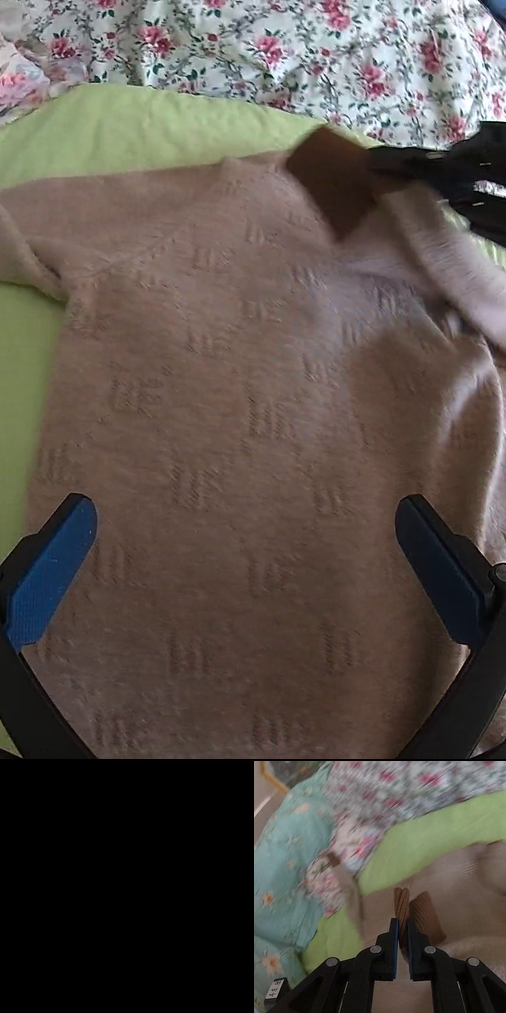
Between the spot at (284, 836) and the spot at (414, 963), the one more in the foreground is the spot at (414, 963).
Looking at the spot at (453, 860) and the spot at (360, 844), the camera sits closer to the spot at (453, 860).
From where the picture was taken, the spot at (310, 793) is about 21 in away.
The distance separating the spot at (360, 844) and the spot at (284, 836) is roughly 13 in.
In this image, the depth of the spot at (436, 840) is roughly 12 in.
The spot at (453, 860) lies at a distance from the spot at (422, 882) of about 3 in.
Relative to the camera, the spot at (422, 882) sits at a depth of 11 in.
